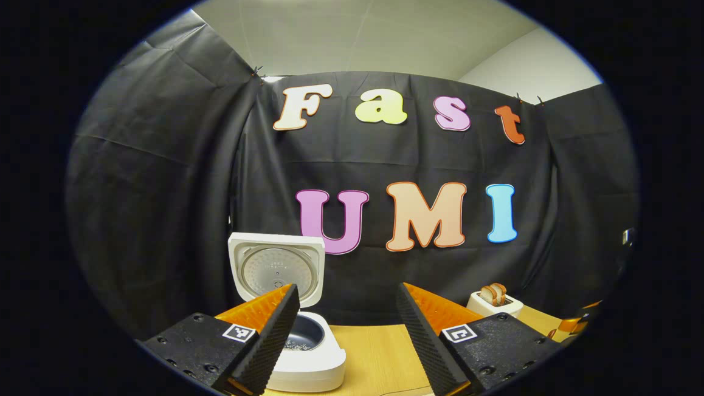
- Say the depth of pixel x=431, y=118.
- Estimated at 82.0 centimeters.
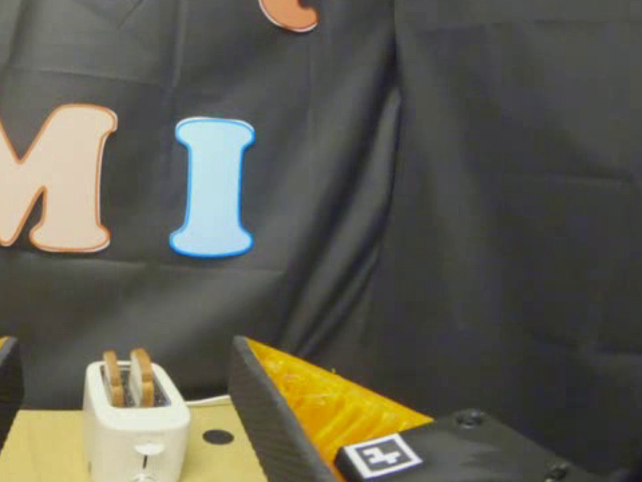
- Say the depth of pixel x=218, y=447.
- Estimated at 66.4 centimeters.
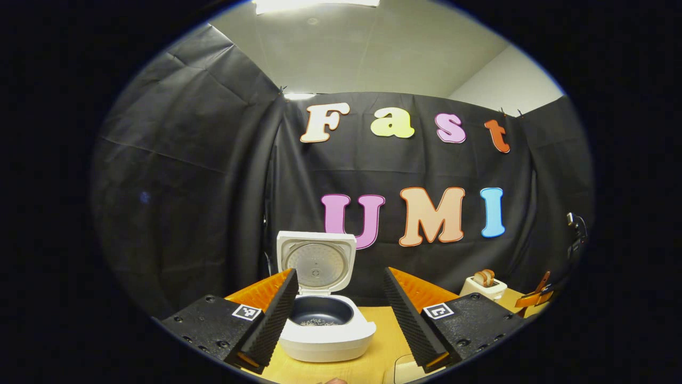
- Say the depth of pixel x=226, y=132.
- Estimated at 52.4 centimeters.
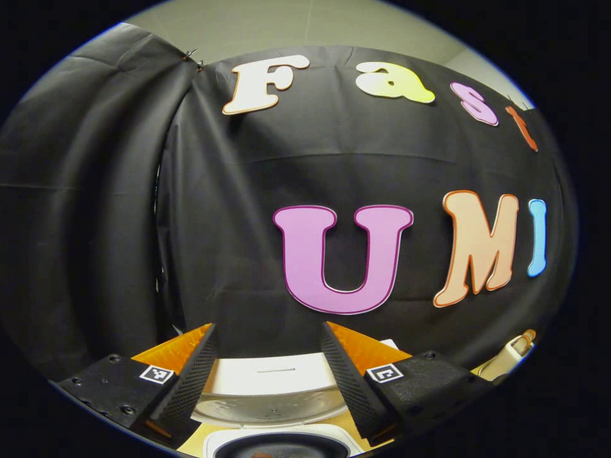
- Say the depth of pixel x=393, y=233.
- Estimated at 45.2 centimeters.
